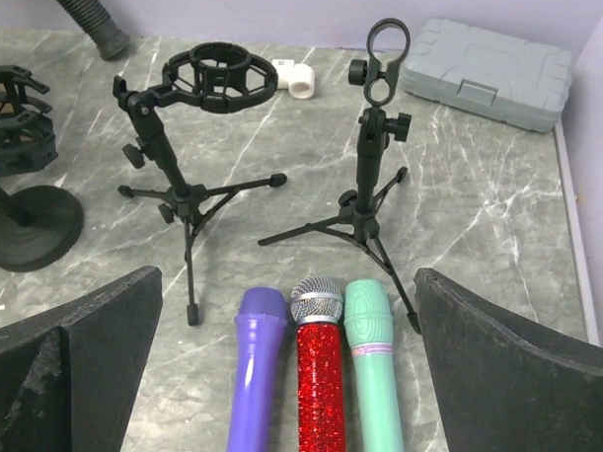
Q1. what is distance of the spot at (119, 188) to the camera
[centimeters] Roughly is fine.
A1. 51 cm

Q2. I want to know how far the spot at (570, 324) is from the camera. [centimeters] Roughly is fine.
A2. 42 cm

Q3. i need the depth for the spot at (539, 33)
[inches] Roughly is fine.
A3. 22 in

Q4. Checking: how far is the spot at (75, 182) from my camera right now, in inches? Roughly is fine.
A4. 21 in

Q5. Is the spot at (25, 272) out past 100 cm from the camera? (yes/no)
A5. no

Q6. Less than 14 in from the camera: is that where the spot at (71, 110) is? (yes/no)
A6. no

